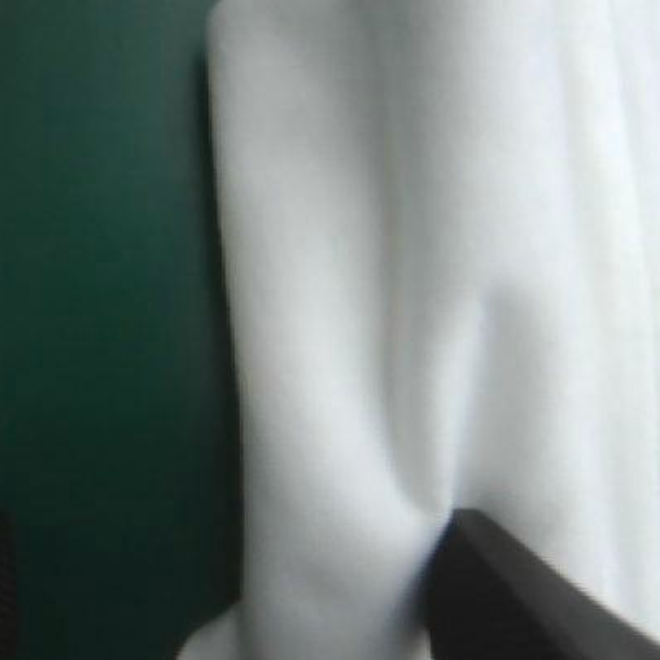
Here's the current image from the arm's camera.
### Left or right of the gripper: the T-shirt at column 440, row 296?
Right.

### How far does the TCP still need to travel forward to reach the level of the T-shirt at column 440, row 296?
0.012 m.

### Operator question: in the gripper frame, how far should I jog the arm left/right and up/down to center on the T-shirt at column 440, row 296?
0.030 m right / 0.038 m up.

